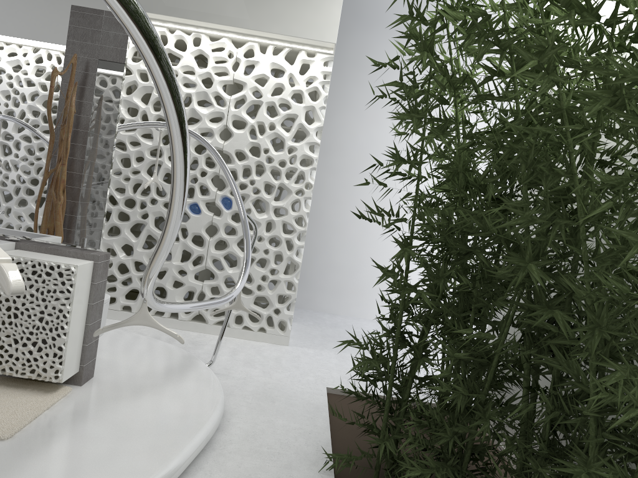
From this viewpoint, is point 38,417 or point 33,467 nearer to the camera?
point 33,467

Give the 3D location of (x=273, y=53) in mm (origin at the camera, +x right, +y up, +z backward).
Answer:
(-503, 2041, -6064)

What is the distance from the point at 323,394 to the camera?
14.9 ft

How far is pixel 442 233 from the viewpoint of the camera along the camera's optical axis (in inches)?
123

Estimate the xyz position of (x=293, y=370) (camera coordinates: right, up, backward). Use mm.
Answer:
(-238, -1208, -5091)

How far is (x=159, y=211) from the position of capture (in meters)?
5.82

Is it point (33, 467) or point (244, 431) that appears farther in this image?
point (244, 431)

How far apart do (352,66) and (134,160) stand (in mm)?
3673

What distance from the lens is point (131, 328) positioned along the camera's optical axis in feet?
18.4

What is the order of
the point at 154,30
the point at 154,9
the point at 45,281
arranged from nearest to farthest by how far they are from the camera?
the point at 154,30
the point at 45,281
the point at 154,9

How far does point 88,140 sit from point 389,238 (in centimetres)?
528

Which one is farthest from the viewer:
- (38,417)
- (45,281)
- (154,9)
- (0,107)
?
(154,9)

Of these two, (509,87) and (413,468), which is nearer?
(413,468)

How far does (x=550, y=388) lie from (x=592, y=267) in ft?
2.06

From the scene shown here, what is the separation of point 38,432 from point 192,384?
1179 millimetres

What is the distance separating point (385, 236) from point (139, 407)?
5343mm

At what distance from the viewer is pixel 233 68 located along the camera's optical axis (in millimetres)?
6150

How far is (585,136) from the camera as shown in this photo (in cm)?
210

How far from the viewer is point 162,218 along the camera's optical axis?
6.96 metres

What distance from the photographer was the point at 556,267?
2.31 meters

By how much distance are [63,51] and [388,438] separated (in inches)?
123

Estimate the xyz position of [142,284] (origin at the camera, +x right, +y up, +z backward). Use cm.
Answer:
(-81, -21, -253)

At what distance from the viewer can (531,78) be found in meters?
2.54
